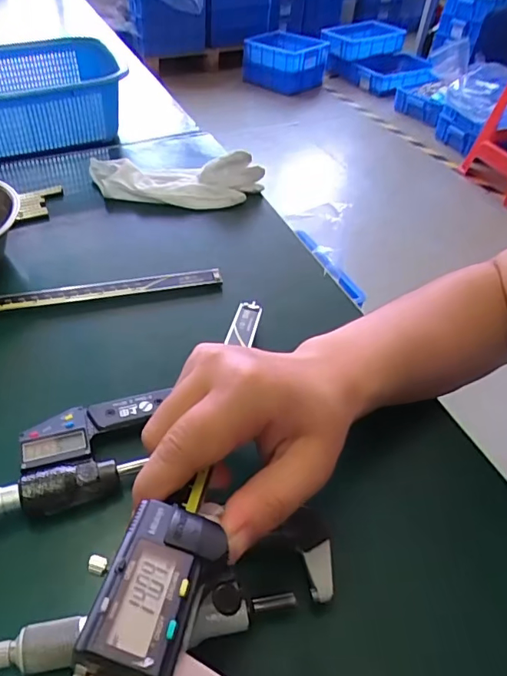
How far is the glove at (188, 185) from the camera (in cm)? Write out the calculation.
Edge pixels: (93, 181), (265, 172)
Actual size ≈ 17.8 cm
Size in the image = √((265 − 93)² + (181 − 172)²) = 172 px
Focal length ≈ 500 px
Depth = focal length × actual size / size in the image = 500 × 17.8 / 172 = 51.7 cm
